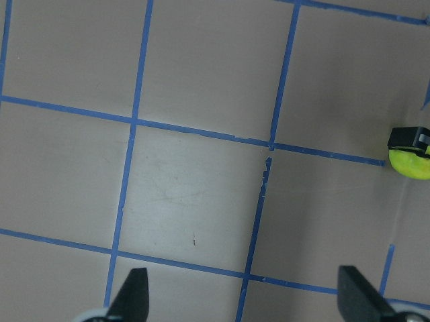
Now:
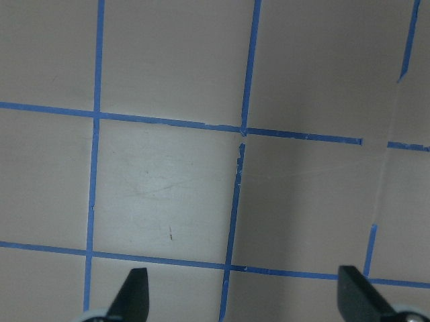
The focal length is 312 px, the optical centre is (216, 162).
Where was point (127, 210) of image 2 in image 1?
[155, 213]
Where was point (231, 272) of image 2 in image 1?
[250, 281]
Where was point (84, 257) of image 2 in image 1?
[109, 255]
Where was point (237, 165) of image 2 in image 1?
[263, 177]
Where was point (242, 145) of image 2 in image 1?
[269, 159]
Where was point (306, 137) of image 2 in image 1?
[331, 156]
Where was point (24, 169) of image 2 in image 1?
[61, 167]
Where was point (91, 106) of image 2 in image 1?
[130, 112]
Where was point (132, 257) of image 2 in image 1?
[154, 259]
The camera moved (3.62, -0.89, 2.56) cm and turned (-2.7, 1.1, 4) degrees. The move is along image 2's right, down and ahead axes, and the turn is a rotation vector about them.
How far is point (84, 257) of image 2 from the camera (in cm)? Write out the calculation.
Match in image 1: (109, 255)
Lens distortion: small
Corrected for the turn = (109, 255) rotated by (2.7, -1.1, -4) degrees = (110, 247)
Shift in x = 110 - 84 = 26 px
Pixels from centre = 110 - 216 = -106 px
Depth = (focal length * move right - pixels from centre * move ahead) / shift = (312 * 3.62 - (-106) * 2.56) / 26 = (1129.44 - (-271.36)) / 26 = 1400.8 / 26 = 53.9 cm
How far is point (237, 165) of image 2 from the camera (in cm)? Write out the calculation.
Match in image 1: (263, 177)
Lens distortion: small
Corrected for the turn = (263, 177) rotated by (2.7, -1.1, -4) degrees = (257, 159)
Shift in x = 257 - 237 = 20 px
Pixels from centre = 257 - 216 = 41 px
Depth = (focal length * move right - pixels from centre * move ahead) / shift = (312 * 3.62 - 41 * 2.56) / 20 = (1129.44 - 104.96) / 20 = 1024.48 / 20 = 51.2 cm
